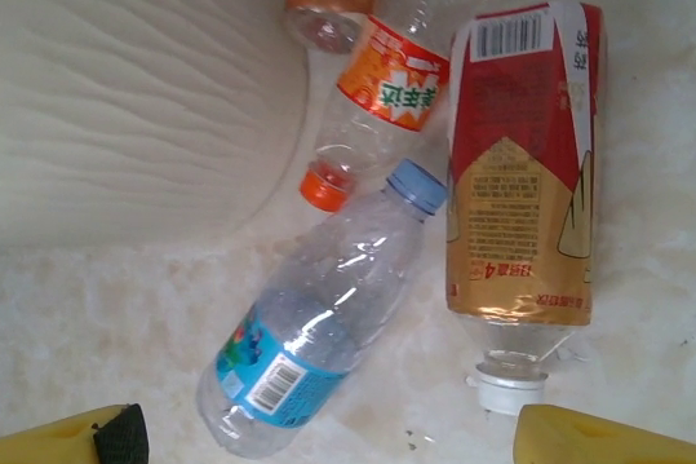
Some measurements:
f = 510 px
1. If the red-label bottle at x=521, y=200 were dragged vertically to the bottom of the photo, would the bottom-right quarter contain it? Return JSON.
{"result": "yes"}
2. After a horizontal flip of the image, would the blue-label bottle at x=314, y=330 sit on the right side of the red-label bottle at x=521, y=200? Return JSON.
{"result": "yes"}
